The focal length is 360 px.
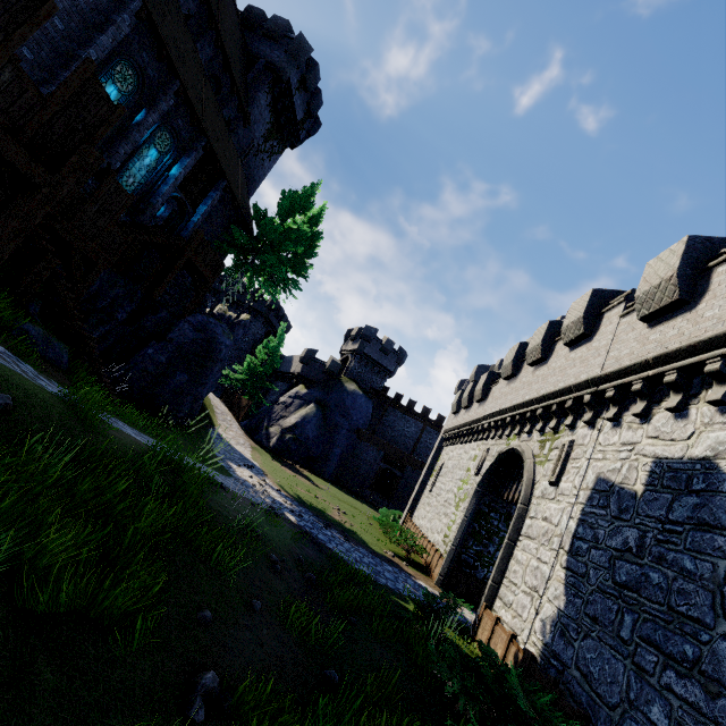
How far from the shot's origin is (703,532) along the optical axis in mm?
6055

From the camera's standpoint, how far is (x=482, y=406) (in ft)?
71.3

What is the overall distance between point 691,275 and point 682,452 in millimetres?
4265

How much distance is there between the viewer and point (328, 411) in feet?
124

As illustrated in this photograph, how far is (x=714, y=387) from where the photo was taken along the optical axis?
7098 mm

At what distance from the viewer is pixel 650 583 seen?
6523 millimetres

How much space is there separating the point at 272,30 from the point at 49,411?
110ft

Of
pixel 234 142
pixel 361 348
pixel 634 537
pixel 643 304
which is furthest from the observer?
pixel 361 348

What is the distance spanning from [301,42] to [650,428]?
33.3 metres

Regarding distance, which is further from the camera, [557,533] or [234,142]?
[234,142]

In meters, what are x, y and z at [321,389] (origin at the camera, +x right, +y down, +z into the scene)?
(-4.51, 2.90, 39.50)

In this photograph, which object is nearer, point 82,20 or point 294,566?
point 294,566

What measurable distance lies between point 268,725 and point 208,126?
2361cm

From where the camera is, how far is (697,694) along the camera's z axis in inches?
199

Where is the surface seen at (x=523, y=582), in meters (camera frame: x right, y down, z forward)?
(4.47, 6.12, 10.12)

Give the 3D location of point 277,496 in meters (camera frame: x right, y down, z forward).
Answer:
(-3.86, 6.01, 16.38)

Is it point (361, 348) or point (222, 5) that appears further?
point (361, 348)

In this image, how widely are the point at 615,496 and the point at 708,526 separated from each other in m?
2.40

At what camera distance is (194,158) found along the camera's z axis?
62.4 feet

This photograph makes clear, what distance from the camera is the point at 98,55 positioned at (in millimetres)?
12953

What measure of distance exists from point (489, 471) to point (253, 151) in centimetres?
2849

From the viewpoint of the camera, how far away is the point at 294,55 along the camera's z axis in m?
26.9

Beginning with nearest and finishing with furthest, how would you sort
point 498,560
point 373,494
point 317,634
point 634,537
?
1. point 317,634
2. point 634,537
3. point 498,560
4. point 373,494
